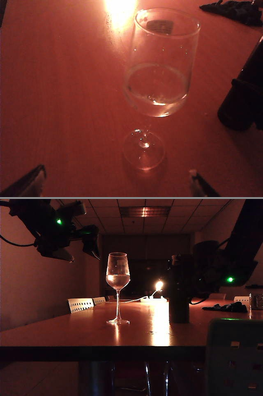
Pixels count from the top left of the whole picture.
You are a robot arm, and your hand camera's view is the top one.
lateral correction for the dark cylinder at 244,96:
right: 18.7 cm
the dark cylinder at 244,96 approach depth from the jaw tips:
20.8 cm
